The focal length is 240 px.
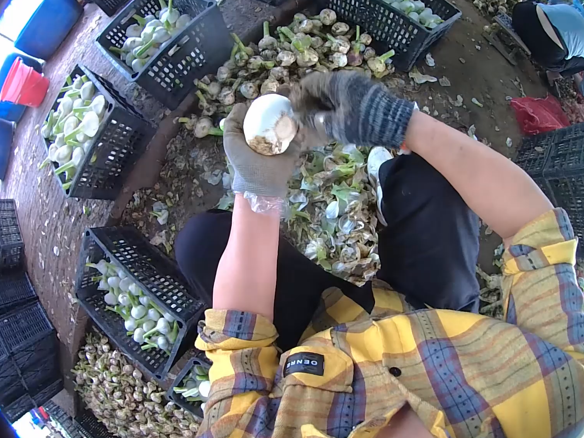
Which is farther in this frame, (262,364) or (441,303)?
(441,303)

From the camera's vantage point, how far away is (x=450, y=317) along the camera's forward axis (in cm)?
20.2

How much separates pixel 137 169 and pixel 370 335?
0.828 meters

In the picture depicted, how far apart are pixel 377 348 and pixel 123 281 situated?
30.65 inches

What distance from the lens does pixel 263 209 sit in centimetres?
27.5

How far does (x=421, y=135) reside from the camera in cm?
19.0

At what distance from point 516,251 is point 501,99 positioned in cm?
107.7

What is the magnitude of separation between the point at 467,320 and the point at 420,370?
0.072m

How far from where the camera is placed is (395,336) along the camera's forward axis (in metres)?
0.223

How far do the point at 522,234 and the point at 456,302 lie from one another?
20.2 centimetres

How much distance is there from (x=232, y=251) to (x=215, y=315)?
81 mm

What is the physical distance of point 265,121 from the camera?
24.0cm

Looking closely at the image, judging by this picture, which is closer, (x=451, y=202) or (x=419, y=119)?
(x=419, y=119)

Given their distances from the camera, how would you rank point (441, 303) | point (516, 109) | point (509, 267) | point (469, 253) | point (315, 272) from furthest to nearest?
point (516, 109) → point (315, 272) → point (441, 303) → point (469, 253) → point (509, 267)

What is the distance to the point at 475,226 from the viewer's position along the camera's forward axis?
25.0 centimetres

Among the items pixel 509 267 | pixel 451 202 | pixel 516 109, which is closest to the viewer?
pixel 509 267

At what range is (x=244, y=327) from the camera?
25.1 cm

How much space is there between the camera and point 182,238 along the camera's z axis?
318mm

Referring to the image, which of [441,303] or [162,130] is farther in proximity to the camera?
[162,130]

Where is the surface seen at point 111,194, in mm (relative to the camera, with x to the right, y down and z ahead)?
(-635, -81, 654)

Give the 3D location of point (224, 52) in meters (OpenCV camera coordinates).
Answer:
(-0.228, -0.536, 0.612)

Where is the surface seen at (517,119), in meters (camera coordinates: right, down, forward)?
(1.037, -0.463, 0.647)

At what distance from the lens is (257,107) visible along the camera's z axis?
9.42 inches
